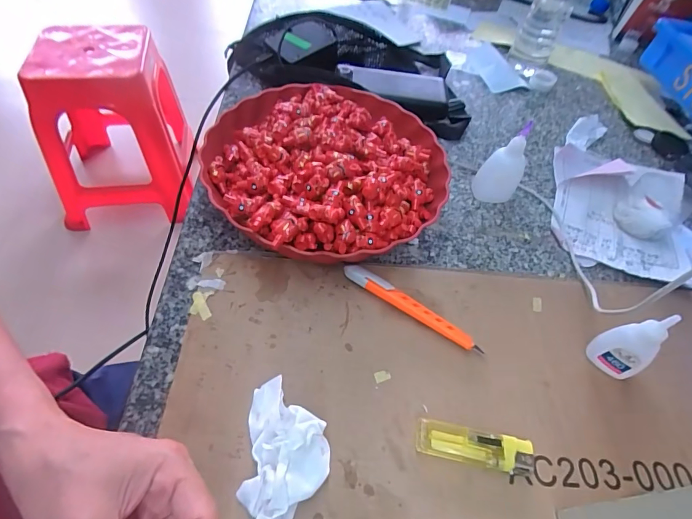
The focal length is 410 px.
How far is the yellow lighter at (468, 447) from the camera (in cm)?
28.8
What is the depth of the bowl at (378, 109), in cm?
42.5
